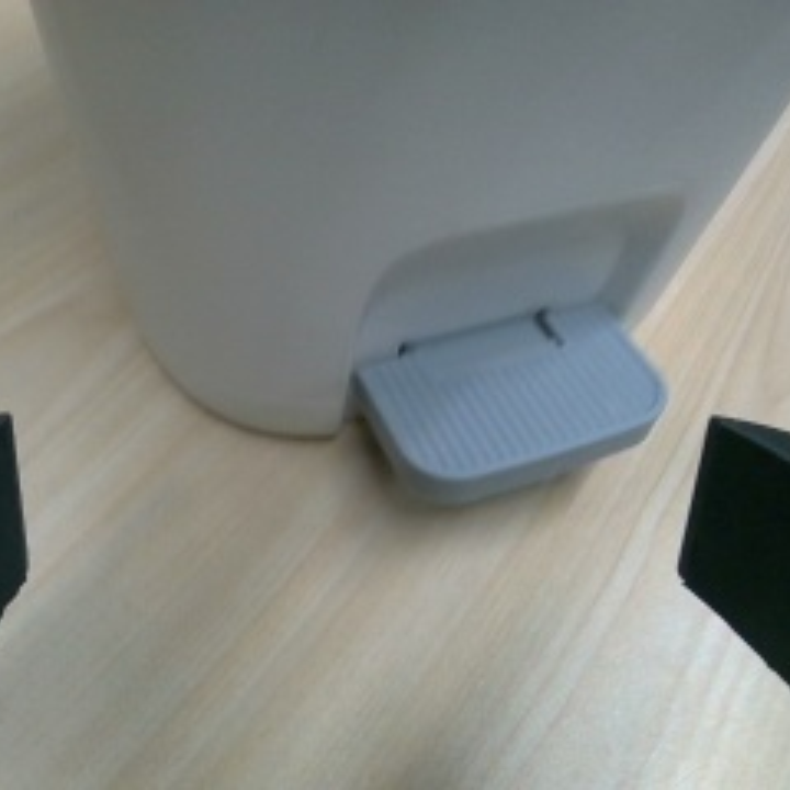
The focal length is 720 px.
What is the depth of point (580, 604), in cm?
16.9
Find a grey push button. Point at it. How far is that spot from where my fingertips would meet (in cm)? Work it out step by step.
Where the fingertips would meet: at (350, 442), depth ≈ 11.4 cm
Grey push button: at (505, 403), depth ≈ 16.7 cm
Ahead = object depth − fingertip depth = 16.7 − 11.4 = 5.3 cm
Right of the fingertips ≈ 4.1 cm
Down from the fingertips ≈ -0.6 cm
Distance = √(ahead² + right² + down²) = √(5.3² + 4.1² + (-0.6)²) = 6.7 cm
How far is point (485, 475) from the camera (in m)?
0.155
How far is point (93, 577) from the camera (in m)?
0.174
